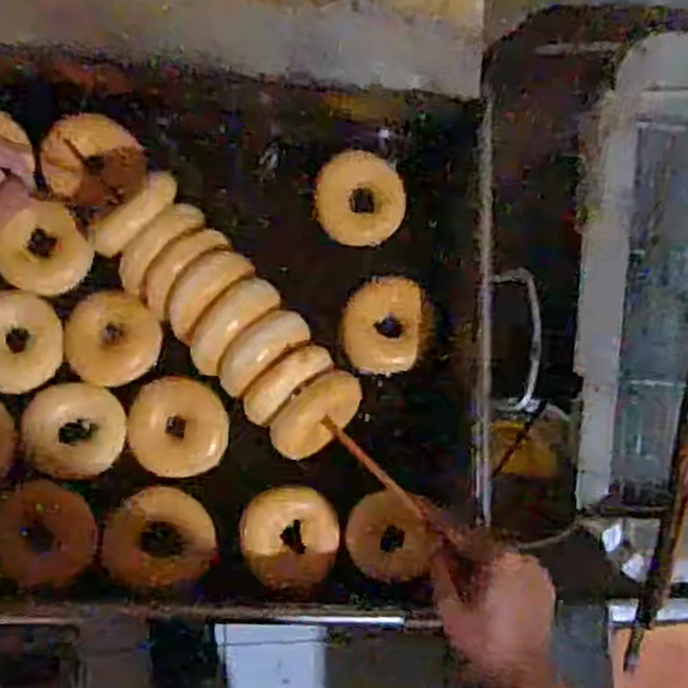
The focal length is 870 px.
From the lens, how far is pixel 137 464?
79.3 centimetres

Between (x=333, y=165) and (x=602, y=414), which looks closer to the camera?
(x=602, y=414)

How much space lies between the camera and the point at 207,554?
79.2 centimetres

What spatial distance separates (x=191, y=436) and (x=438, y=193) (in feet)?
1.066

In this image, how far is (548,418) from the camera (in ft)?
2.635

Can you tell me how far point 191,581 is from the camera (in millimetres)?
785

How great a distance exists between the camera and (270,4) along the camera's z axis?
2.684 feet

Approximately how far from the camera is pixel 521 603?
2.039 feet

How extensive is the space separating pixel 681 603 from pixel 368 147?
569 mm

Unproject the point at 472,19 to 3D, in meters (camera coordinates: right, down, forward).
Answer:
(0.112, -0.279, 0.820)

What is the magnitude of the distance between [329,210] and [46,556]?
0.422m

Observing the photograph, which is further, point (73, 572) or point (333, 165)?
point (333, 165)

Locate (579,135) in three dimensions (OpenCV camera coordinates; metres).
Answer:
(0.209, -0.181, 0.816)

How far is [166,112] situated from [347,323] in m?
0.258

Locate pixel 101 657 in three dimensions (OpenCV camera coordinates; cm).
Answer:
(-21.9, 28.2, 75.0)

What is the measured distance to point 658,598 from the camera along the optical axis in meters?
0.753

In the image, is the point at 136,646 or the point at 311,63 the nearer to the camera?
the point at 136,646

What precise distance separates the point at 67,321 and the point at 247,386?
19.4cm

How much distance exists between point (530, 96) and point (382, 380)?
11.34 inches

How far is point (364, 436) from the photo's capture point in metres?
0.854

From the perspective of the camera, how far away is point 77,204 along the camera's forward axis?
2.751 feet
